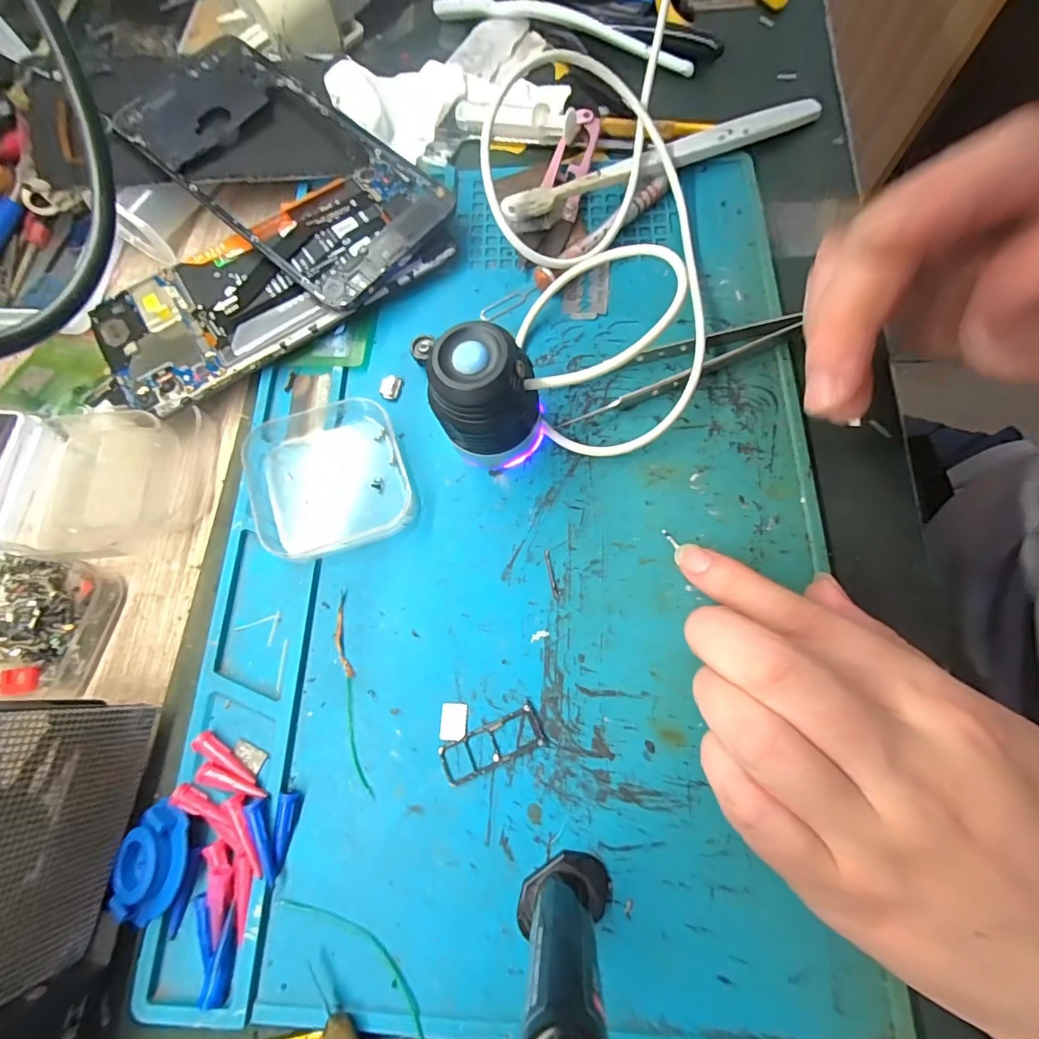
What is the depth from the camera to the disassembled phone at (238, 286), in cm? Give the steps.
Edge pixels: (111, 374), (452, 194)
Physical size across the line of sight ≈ 19.0 cm
Size in pixels = √((452 - 111)² + (374 - 194)²) = 386 px
Focal length ≈ 480 px
Depth = focal length × physical size / size in pixels = 480 × 19.0 / 386 = 23.6 cm
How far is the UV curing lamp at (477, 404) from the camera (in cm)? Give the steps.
Edge pixels: (489, 321), (489, 469)
Physical size across the line of sight ≈ 5.9 cm
Size in pixels = 469 - 321 = 148 px
Depth = focal length × physical size / size in pixels = 480 × 5.9 / 148 = 19.1 cm
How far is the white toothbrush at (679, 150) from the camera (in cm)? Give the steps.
Edge pixels: (505, 218), (821, 111)
Physical size across the line of sight ≈ 17.2 cm
Size in pixels = √((821 - 505)² + (218 - 111)²) = 334 px
Depth = focal length × physical size / size in pixels = 480 × 17.2 / 334 = 24.7 cm
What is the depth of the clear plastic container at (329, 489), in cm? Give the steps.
Edge pixels: (249, 505), (404, 461)
Physical size across the line of sight ≈ 7.0 cm
Size in pixels = √((404 - 249)² + (505 - 461)²) = 161 px
Depth = focal length × physical size / size in pixels = 480 × 7.0 / 161 = 20.9 cm
